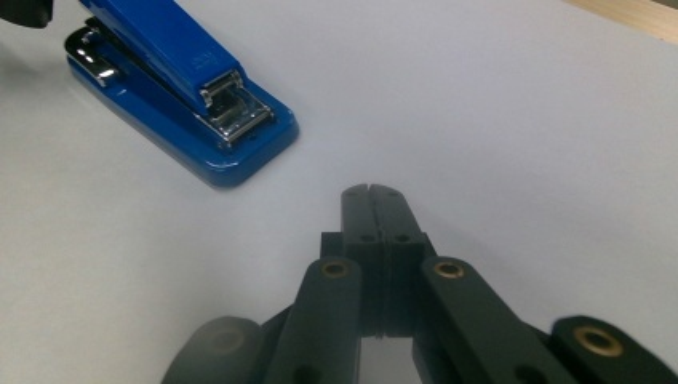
1. What's the z-distance of the point at (630,92) from the camera?
approximately 19.1 cm
2. depth of the point at (373,352)
approximately 11.3 cm
3. Give the depth of the point at (191,240) relative to the camera.
approximately 13.5 cm
4. How far back from the lens is the point at (93,298)?
approximately 12.2 cm
5. How far away from the viewer does the point at (51,136) sit?
approximately 16.3 cm
6. distance from camera to the point at (490,136)?
approximately 17.0 cm
